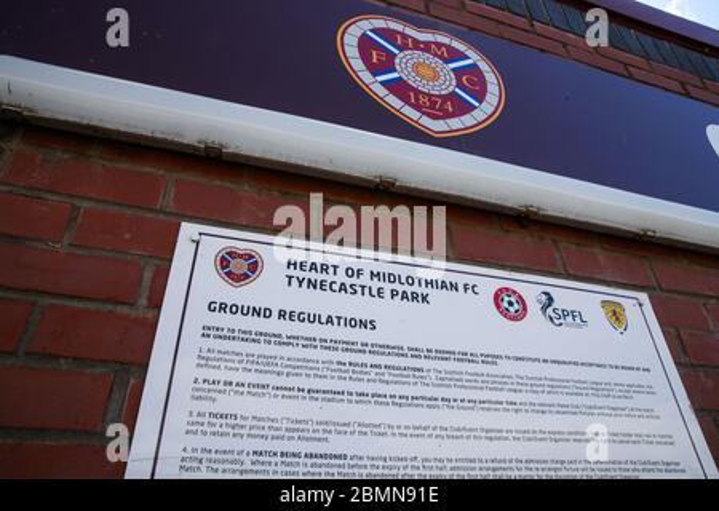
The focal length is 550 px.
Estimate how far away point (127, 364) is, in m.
0.608
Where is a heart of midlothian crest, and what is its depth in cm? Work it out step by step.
Position in the image: (422, 75)
Endpoints: (337, 32), (499, 114)
Size in the image = sqrt((499 - 337)^2 + (114 - 32)^2) = 182 px
Real size: about 32.0 cm
Distance = focal length * real size / size in the image = 550 * 32.0 / 182 = 96.7 cm
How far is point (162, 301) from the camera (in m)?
0.650
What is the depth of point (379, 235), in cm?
80.5
